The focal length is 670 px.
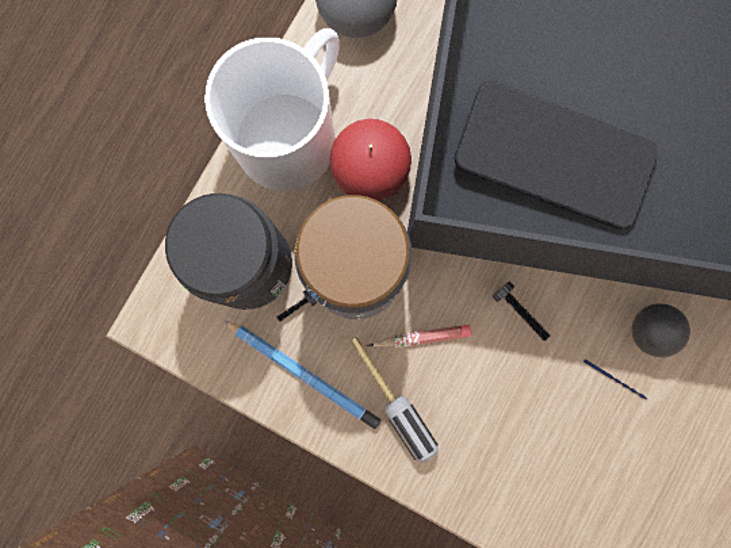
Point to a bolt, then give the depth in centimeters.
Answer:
(520, 309), 53.5 centimeters

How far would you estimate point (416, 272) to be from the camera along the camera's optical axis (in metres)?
0.550

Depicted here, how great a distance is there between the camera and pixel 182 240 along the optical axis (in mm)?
439

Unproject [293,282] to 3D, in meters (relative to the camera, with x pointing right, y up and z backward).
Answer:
(-0.060, -0.007, -0.550)

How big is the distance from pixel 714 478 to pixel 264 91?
480 mm

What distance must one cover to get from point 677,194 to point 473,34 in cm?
21.7

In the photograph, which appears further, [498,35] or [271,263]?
[498,35]

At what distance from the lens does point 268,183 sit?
0.535 metres

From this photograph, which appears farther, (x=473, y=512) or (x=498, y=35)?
(x=498, y=35)

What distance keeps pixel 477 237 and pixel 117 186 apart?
3.519ft

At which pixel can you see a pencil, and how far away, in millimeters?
[305,375], 533 millimeters

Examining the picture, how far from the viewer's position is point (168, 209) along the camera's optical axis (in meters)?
1.346

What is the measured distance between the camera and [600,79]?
0.564 metres

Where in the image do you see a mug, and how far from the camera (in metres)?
[275, 108], 0.561 metres

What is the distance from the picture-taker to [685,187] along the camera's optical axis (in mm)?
554

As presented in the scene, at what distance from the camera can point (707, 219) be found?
1.807ft

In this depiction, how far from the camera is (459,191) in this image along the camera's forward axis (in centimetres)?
55.4

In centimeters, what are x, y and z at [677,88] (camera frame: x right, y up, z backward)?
(26.3, 15.6, -56.3)

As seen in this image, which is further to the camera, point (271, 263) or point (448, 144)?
point (448, 144)

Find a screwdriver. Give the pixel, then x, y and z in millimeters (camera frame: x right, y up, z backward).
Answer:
(402,416), at (29, -111, -517)

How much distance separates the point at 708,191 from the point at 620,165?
8.2 centimetres
